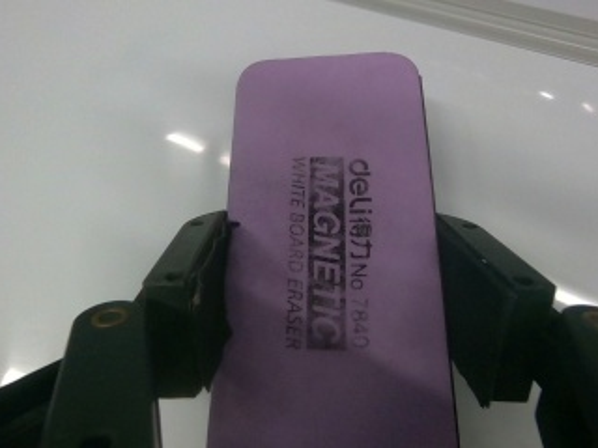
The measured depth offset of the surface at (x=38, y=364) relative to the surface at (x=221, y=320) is 3.9 centimetres.
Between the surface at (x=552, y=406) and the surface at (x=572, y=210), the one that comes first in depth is the surface at (x=552, y=406).
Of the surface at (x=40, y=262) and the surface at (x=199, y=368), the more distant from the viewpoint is the surface at (x=40, y=262).
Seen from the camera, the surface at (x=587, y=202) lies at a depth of 12.5 centimetres.
